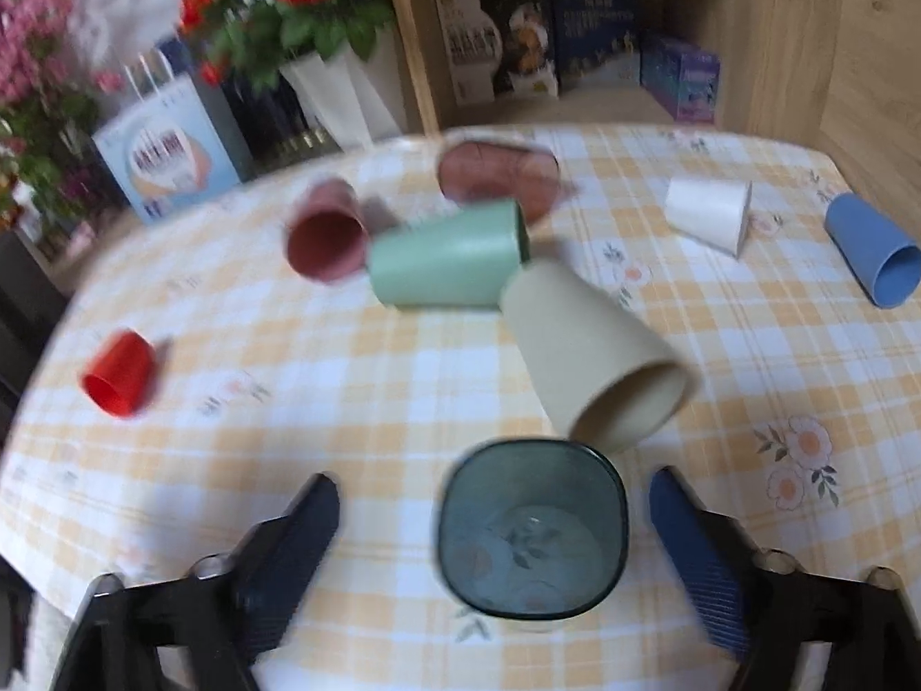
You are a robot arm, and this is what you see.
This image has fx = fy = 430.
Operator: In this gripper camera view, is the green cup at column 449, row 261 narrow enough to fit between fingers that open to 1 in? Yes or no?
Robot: No
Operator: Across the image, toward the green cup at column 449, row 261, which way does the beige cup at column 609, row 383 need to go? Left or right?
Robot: Left
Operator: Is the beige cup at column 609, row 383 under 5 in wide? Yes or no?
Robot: Yes
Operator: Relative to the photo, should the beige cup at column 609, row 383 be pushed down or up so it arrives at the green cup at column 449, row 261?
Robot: Up
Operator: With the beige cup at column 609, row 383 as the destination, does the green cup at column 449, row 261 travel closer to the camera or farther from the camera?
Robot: Closer
